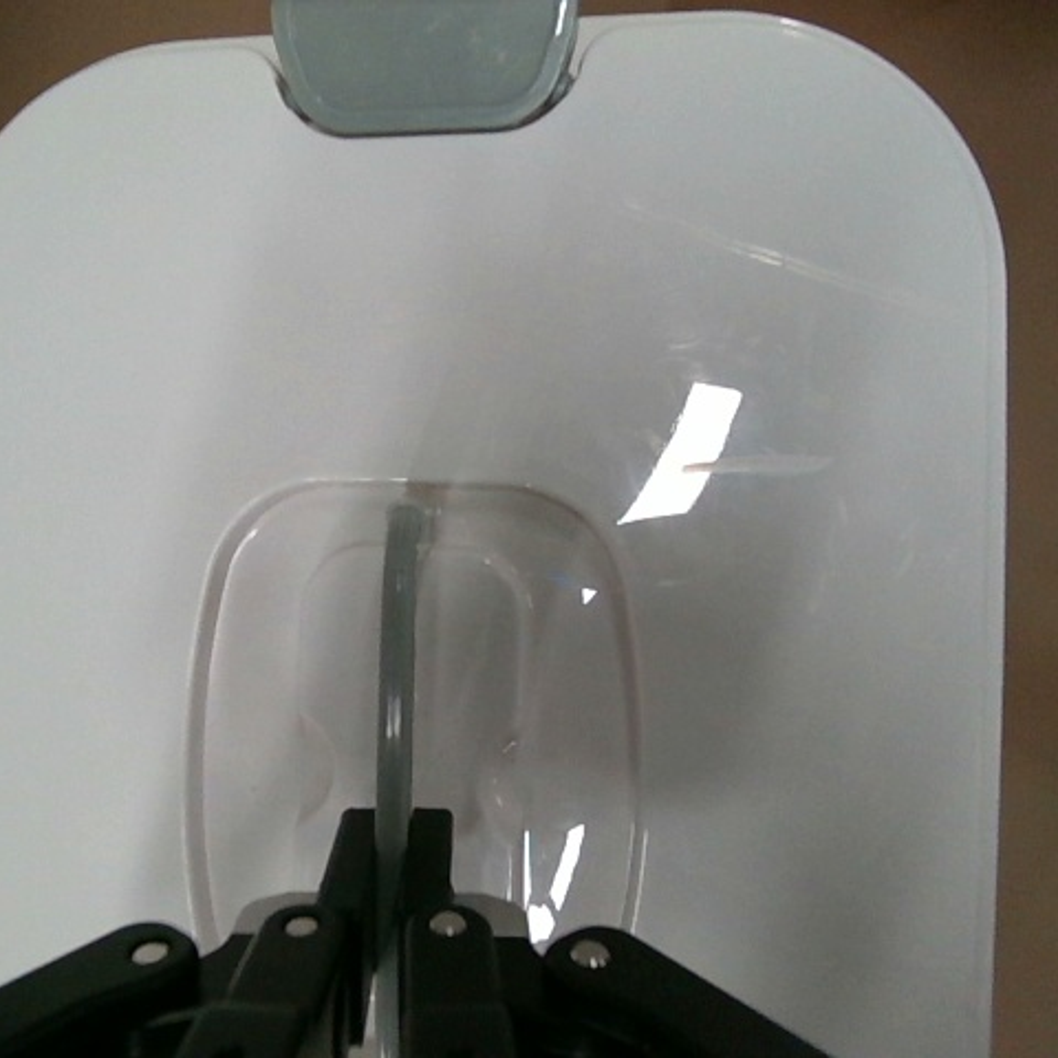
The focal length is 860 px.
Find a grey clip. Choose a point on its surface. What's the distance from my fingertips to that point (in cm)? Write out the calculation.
Where the fingertips would meet: pixel (394, 861), depth ≈ 16.4 cm
Grey clip: pixel (424, 56), depth ≈ 17.6 cm
Ahead = object depth - fingertip depth = 17.6 - 16.4 = 1.2 cm
Right of the fingertips ≈ 0.5 cm
Down from the fingertips ≈ -16.2 cm
Distance = √(ahead² + right² + down²) = √(1.2² + 0.5² + (-16.2)²) = 16.3 cm
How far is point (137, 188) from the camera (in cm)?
18.7
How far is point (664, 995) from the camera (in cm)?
10.1
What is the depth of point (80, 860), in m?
0.186
